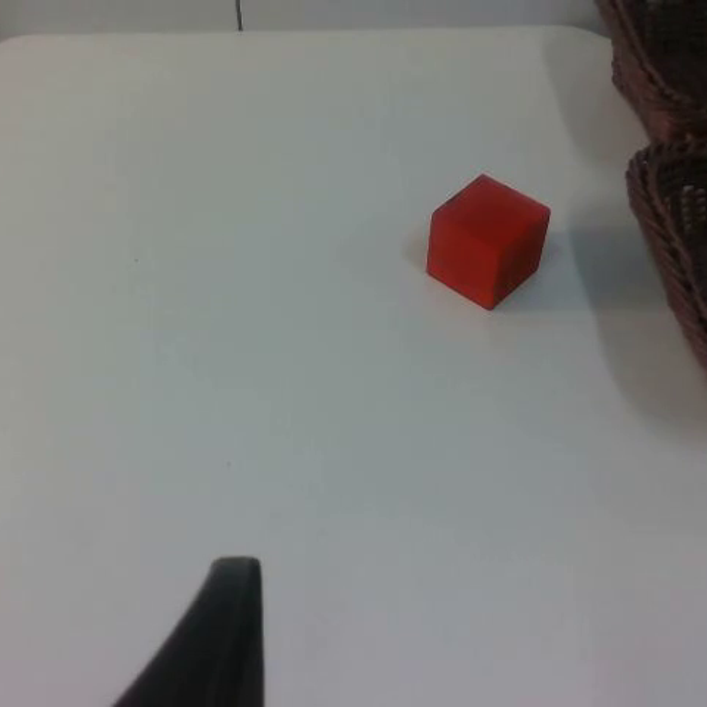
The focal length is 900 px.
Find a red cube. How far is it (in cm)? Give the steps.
Pixel: (489, 229)
Edge pixels: (458, 291), (513, 189)
Size in the image = √((513 - 458)² + (291 - 189)²) = 116 px
Actual size ≈ 6.7 cm
Depth = focal length · actual size / size in the image = 900 · 6.7 / 116 = 52.0 cm
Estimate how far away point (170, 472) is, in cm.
47.8
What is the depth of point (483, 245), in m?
0.51
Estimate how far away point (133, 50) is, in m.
0.75
